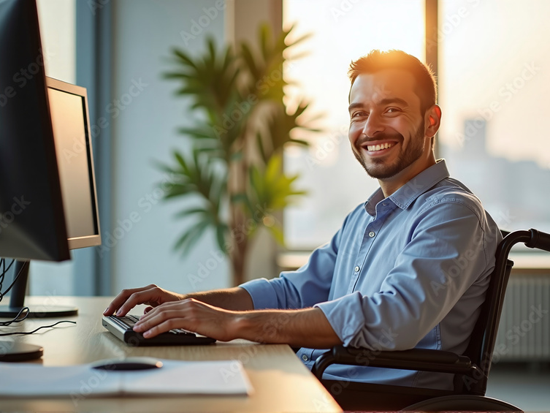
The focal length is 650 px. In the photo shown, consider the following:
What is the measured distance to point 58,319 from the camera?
1593mm

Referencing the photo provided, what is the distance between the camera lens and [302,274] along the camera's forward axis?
1875mm

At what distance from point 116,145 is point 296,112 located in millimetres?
1165

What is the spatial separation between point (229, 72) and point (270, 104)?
0.51m

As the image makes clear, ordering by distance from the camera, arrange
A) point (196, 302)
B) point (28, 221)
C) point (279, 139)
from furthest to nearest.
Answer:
point (279, 139)
point (196, 302)
point (28, 221)

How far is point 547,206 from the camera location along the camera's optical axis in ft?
15.1

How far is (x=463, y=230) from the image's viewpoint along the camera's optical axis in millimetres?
1356

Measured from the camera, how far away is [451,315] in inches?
55.8

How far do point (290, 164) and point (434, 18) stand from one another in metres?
1.46

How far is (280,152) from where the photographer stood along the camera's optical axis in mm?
4298

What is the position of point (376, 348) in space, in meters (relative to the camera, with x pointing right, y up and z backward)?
(0.20, -0.28, -1.25)

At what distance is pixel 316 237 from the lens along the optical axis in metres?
4.69

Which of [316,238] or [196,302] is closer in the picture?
[196,302]

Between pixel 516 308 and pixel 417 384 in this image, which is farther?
pixel 516 308

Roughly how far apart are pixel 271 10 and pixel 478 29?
1495mm

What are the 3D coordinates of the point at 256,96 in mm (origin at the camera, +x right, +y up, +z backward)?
(-107, 650, -3815)

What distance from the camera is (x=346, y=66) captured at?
4.53m

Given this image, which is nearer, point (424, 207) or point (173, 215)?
point (424, 207)

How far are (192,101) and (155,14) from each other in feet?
1.98

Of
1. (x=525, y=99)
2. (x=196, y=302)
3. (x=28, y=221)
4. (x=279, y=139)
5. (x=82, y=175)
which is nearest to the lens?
(x=28, y=221)

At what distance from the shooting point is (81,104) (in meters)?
1.62

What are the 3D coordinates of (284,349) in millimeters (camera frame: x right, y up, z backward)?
(18, -266, -1209)

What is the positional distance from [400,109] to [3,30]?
1.03 metres
